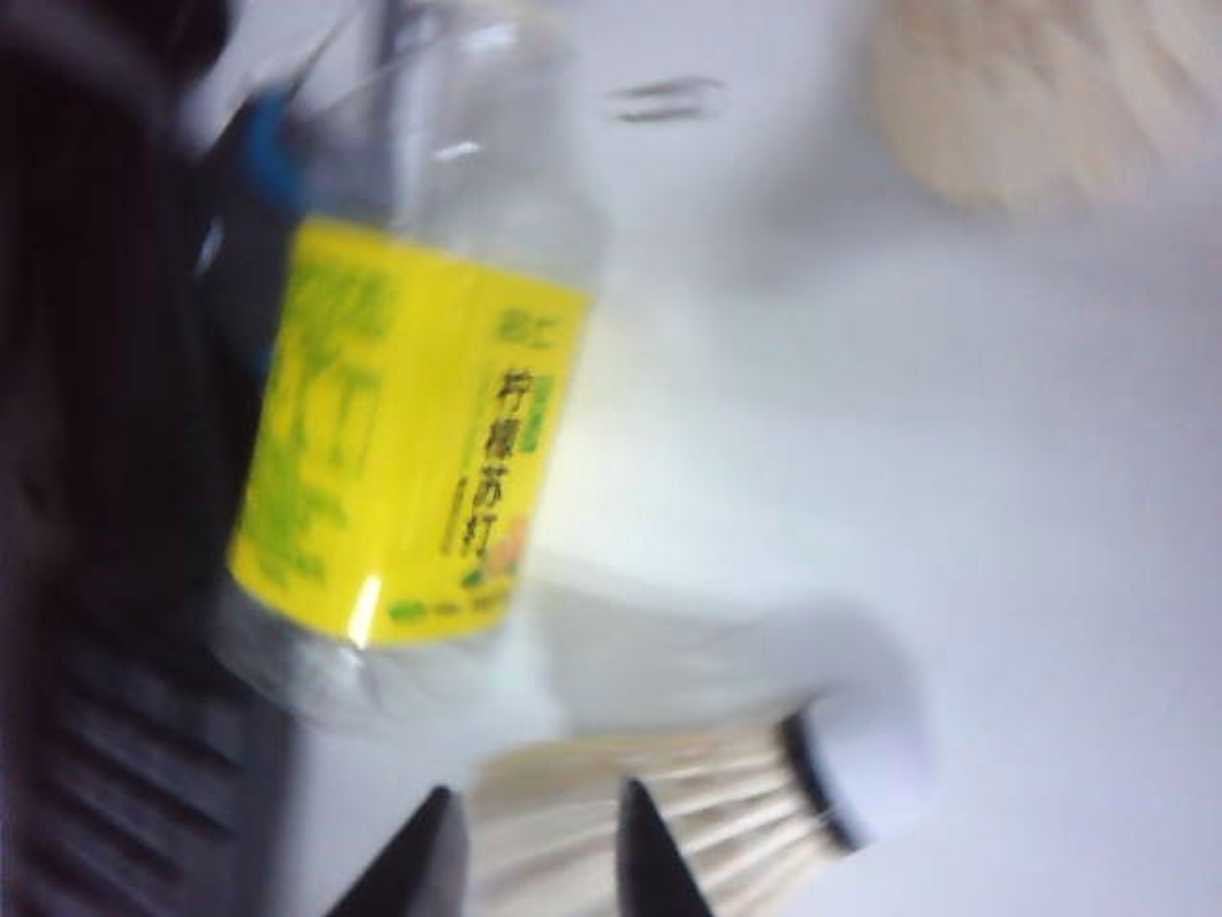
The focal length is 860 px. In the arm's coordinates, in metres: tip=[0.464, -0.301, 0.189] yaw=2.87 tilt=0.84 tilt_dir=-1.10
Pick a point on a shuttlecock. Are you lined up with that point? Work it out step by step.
Shuttlecock: at (1016, 104)
Where the gripper would land, going straight down: (880, 684)
Gap right in the picture: about 0.028 m
Gap up in the picture: about 0.112 m
Picture right, in the arm's axes = (cos(yaw), sin(yaw)) = (cos(2.87), sin(2.87)) = (-0.963, 0.268)
Picture up, in the arm's axes = (-sin(yaw), cos(yaw)) = (-0.268, -0.963)
Move = gap right * picture right + gap up * picture up = 0.028 * (-0.963, 0.268) + 0.112 * (-0.268, -0.963) = (-0.057, -0.100) m
Target = tip + move = (0.464, -0.301) + (-0.057, -0.100) = (0.407, -0.401) m
Length of the move = sqrt((-0.057)^2 + (-0.100)^2) = 0.115 m
Lined up (within 0.02 m)? 0.115 >= 0.02, so no
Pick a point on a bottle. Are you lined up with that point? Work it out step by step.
Bottle: at (443, 266)
Where the gripper would land, going straight down: (880, 684)
Gap right in the picture: about -0.065 m
Gap up in the picture: about 0.081 m
Picture right, in the arm's axes = (cos(yaw), sin(yaw)) = (cos(2.87), sin(2.87)) = (-0.963, 0.268)
Picture up, in the arm's axes = (-sin(yaw), cos(yaw)) = (-0.268, -0.963)
Move = gap right * picture right + gap up * picture up = -0.065 * (-0.963, 0.268) + 0.081 * (-0.268, -0.963) = (0.041, -0.095) m
Target = tip + move = (0.464, -0.301) + (0.041, -0.095) = (0.505, -0.396) m
Length of the move = sqrt(0.041^2 + (-0.095)^2) = 0.103 m
Lined up (within 0.02 m)? 0.103 >= 0.02, so no
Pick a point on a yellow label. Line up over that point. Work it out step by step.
Yellow label: at (422, 362)
Where the gripper would land, going straight down: (880, 684)
Gap right in the picture: about -0.070 m
Gap up in the picture: about 0.062 m
Picture right, in the arm's axes = (cos(yaw), sin(yaw)) = (cos(2.87), sin(2.87)) = (-0.963, 0.268)
Picture up, in the arm's axes = (-sin(yaw), cos(yaw)) = (-0.268, -0.963)
Move = gap right * picture right + gap up * picture up = -0.070 * (-0.963, 0.268) + 0.062 * (-0.268, -0.963) = (0.051, -0.078) m
Target = tip + move = (0.464, -0.301) + (0.051, -0.078) = (0.515, -0.379) m
Length of the move = sqrt(0.051^2 + (-0.078)^2) = 0.093 m
Lined up already (within 0.02 m)? 0.093 >= 0.02, so no
